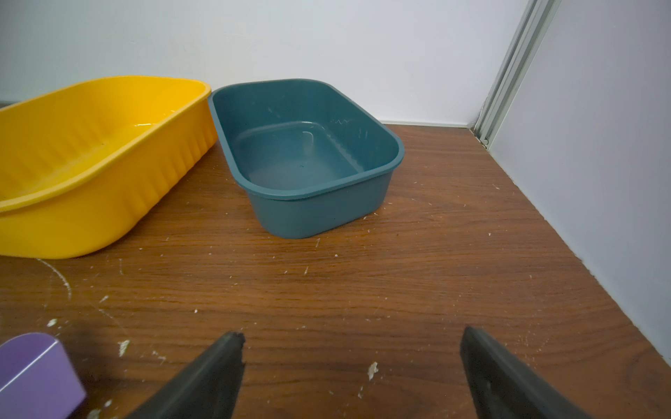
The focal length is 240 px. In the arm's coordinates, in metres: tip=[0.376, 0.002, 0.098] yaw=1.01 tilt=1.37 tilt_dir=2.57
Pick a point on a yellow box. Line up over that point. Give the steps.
Yellow box: pixel (101, 143)
Where the gripper would land: (338, 407)
Gap right in the picture ≈ -0.322 m
Gap up in the picture ≈ 0.251 m
Picture right, in the arm's axes = (cos(yaw), sin(yaw)) = (cos(1.01), sin(1.01)) = (0.532, 0.847)
Picture up, in the arm's axes = (-sin(yaw), cos(yaw)) = (-0.847, 0.532)
Move = gap right · picture right + gap up · picture up = -0.322 · (0.532, 0.847) + 0.251 · (-0.847, 0.532) = (-0.384, -0.139) m
Goal = tip + move = (0.376, 0.002) + (-0.384, -0.139) = (-0.008, -0.137) m
Length of the move = √((-0.384)² + (-0.139)²) = 0.408 m
Already lined up (within 0.02 m)? 0.408 ≥ 0.02, so no
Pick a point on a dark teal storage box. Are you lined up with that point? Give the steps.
Dark teal storage box: pixel (313, 156)
Where the gripper would land: (338, 407)
Gap right in the picture ≈ -0.043 m
Gap up in the picture ≈ 0.264 m
Picture right, in the arm's axes = (cos(yaw), sin(yaw)) = (cos(1.01), sin(1.01)) = (0.532, 0.847)
Picture up, in the arm's axes = (-sin(yaw), cos(yaw)) = (-0.847, 0.532)
Move = gap right · picture right + gap up · picture up = -0.043 · (0.532, 0.847) + 0.264 · (-0.847, 0.532) = (-0.246, 0.104) m
Goal = tip + move = (0.376, 0.002) + (-0.246, 0.104) = (0.130, 0.106) m
Length of the move = √((-0.246)² + 0.104²) = 0.267 m
Lined up (within 0.02 m)? 0.267 ≥ 0.02, so no
